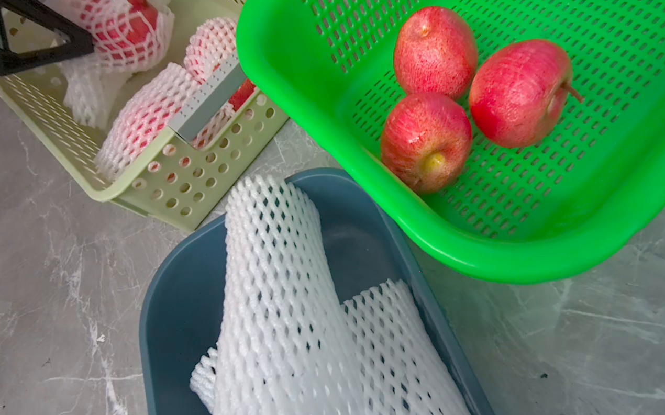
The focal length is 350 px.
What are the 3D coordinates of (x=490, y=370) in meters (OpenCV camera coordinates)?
(0.100, 0.095, 0.202)

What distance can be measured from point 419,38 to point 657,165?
0.546ft

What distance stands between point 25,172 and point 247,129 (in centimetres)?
30.2

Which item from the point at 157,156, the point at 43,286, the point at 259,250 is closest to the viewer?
the point at 259,250

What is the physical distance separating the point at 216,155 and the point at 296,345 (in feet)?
0.618

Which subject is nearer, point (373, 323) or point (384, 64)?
point (373, 323)

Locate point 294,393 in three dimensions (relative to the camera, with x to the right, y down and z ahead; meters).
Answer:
(-0.015, 0.073, 0.146)

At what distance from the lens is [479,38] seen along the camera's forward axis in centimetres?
29.6

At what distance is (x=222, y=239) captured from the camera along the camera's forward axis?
247mm

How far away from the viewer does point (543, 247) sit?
0.132 meters

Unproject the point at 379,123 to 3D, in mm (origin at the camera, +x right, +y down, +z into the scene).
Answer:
(42, -65, 301)

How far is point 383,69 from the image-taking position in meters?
0.320

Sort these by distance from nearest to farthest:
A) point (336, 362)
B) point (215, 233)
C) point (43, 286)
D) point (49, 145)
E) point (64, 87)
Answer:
point (336, 362), point (215, 233), point (49, 145), point (43, 286), point (64, 87)

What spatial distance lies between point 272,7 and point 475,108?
5.97 inches

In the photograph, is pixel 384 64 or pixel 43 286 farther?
pixel 43 286

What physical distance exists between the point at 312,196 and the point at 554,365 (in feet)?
0.599

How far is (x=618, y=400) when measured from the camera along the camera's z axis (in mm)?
171

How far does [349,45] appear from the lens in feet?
1.010

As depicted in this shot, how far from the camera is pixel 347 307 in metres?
0.213

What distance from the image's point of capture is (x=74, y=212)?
0.396 m

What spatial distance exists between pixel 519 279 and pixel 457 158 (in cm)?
10.6

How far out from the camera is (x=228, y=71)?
26.3 cm

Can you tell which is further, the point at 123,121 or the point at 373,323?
the point at 123,121
